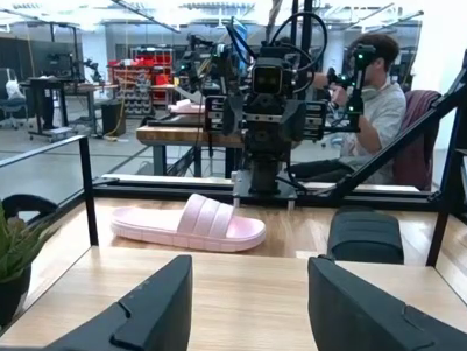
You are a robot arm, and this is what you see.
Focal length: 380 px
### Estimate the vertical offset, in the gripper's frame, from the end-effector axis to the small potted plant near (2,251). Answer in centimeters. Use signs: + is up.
-10.3

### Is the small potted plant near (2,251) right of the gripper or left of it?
left

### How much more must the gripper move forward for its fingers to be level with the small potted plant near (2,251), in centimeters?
22.4

